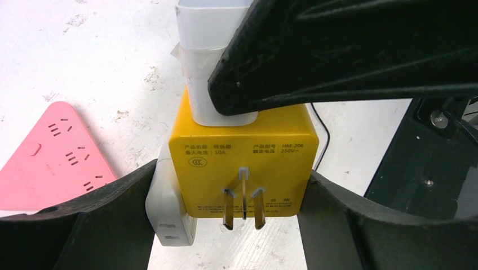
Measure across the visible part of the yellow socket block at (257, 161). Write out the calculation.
Physical span ≈ 5.9 cm
Opposite edges: (170, 152), (310, 168)
Span in pixels = sqrt((310 - 170)^2 + (168 - 152)^2) = 141 px
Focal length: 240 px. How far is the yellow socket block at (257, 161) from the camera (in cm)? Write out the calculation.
Depth = focal length * physical span / span in pixels = 240 * 5.9 / 141 = 10.0 cm
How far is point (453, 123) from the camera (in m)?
0.393
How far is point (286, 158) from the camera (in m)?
0.100
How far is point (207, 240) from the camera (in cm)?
31.6
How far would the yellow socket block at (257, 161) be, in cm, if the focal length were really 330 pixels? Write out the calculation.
Depth = focal length * physical span / span in pixels = 330 * 5.9 / 141 = 13.8 cm
